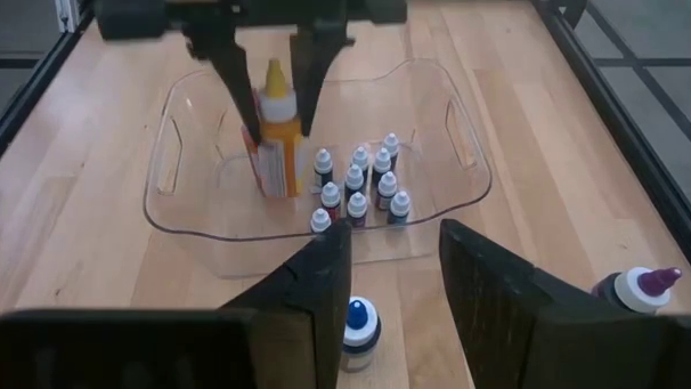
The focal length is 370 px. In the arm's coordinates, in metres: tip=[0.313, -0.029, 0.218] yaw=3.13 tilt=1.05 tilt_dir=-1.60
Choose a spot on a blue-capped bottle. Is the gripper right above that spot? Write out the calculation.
Blue-capped bottle: at (358, 323)
Where the gripper would land: below the picture
Gap right in the picture ≈ -0.004 m
Gap up in the picture ≈ 0.025 m
Picture right, in the arm's axes = (cos(yaw), sin(yaw)) = (cos(3.13), sin(3.13)) = (-1.000, 0.012)
Picture up, in the arm's axes = (-sin(yaw), cos(yaw)) = (-0.012, -1.000)
Move = gap right × picture right + gap up × picture up = -0.004 × (-1.000, 0.012) + 0.025 × (-0.012, -1.000) = (0.004, -0.025) m
Goal = tip + move = (0.313, -0.029) + (0.004, -0.025) = (0.317, -0.054) m
Length of the move = √(0.004² + (-0.025)²) = 0.025 m
Lined up (within 0.02 m)? 0.025 ≥ 0.02, so no
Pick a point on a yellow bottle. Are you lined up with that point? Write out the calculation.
Yellow bottle: at (282, 138)
Where the gripper would land: below the picture
Gap right in the picture ≈ -0.064 m
Gap up in the picture ≈ 0.149 m
Picture right, in the arm's axes = (cos(yaw), sin(yaw)) = (cos(3.13), sin(3.13)) = (-1.000, 0.012)
Picture up, in the arm's axes = (-sin(yaw), cos(yaw)) = (-0.012, -1.000)
Move = gap right × picture right + gap up × picture up = -0.064 × (-1.000, 0.012) + 0.149 × (-0.012, -1.000) = (0.062, -0.150) m
Goal = tip + move = (0.313, -0.029) + (0.062, -0.150) = (0.375, -0.179) m
Length of the move = √(0.062² + (-0.150)²) = 0.162 m
Lined up (within 0.02 m)? 0.162 ≥ 0.02, so no
